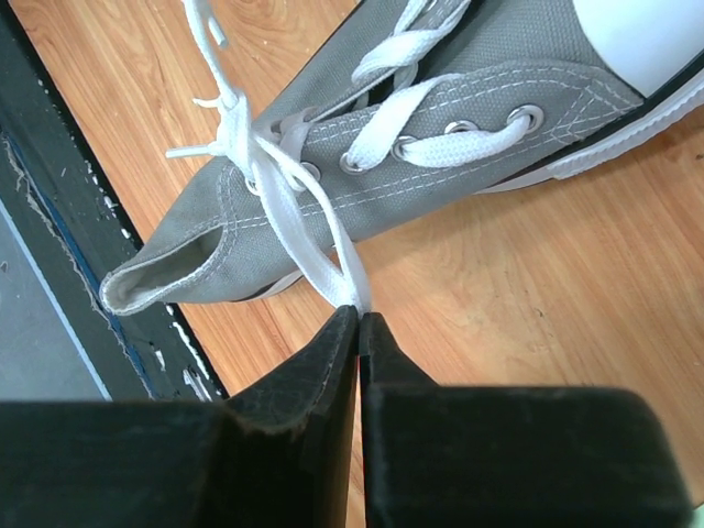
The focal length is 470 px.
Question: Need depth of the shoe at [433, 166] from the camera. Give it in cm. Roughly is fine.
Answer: About 13 centimetres.

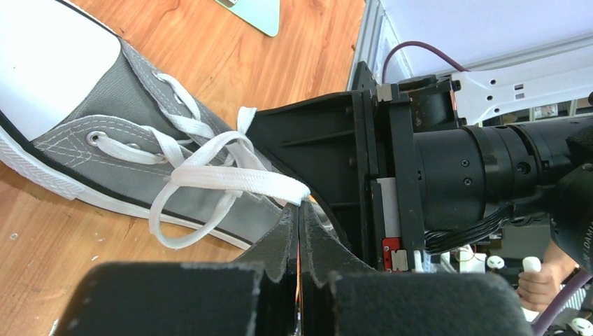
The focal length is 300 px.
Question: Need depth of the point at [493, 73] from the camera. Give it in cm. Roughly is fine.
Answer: About 37 centimetres.

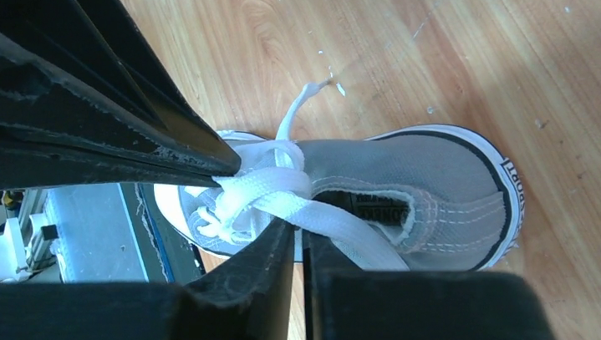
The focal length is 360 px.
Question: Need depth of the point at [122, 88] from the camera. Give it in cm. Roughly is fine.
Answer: About 11 centimetres.

